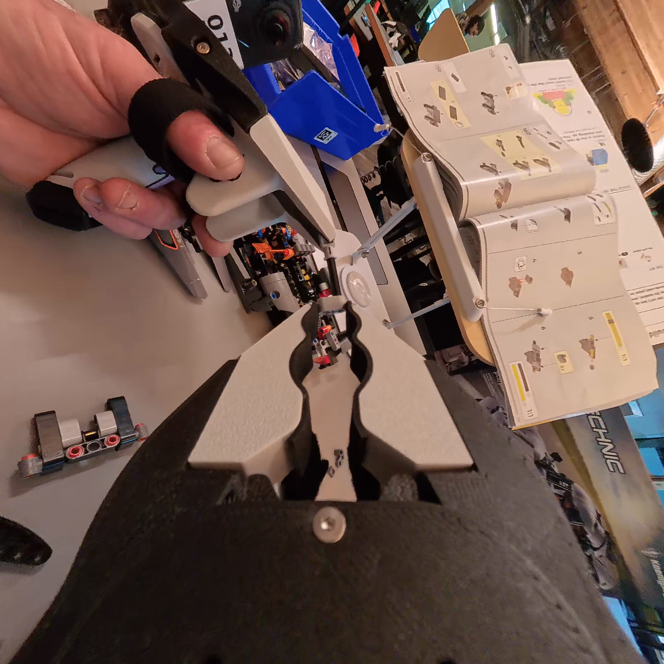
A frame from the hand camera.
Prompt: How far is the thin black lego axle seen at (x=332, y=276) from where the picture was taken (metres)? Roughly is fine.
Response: around 0.16 metres

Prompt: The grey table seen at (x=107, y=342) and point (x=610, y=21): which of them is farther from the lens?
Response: point (x=610, y=21)

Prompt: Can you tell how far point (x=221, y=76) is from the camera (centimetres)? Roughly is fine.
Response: around 13 centimetres

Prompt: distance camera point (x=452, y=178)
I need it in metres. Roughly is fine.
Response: around 0.32 metres

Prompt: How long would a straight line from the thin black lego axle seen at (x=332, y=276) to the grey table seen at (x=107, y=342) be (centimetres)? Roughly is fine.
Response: around 16 centimetres

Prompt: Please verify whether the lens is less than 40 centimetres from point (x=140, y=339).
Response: yes

